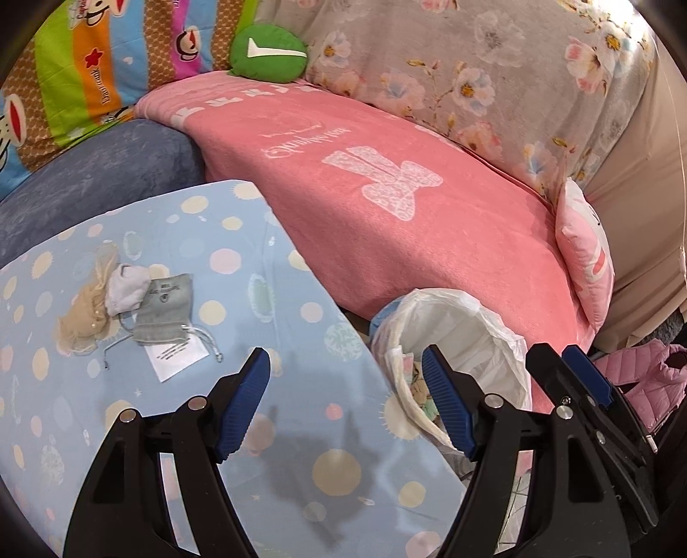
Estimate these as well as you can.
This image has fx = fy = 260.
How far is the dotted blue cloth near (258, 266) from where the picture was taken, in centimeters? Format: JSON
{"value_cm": 35.6}

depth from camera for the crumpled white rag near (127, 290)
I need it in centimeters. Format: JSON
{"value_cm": 23.3}

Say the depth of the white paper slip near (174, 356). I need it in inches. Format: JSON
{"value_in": 9.6}

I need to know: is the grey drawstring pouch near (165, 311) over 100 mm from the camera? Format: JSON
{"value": true}

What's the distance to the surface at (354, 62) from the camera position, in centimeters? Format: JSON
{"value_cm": 79.9}

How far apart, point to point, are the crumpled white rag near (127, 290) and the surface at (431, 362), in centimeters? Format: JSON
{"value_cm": 32.0}

